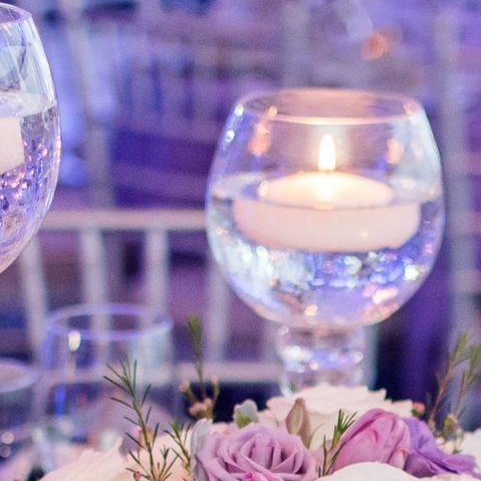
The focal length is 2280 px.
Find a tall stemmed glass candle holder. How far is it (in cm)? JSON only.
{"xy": [326, 219], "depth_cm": 124.5}
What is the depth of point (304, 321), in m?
1.274
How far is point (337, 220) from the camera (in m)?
1.243
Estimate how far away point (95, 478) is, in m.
1.058
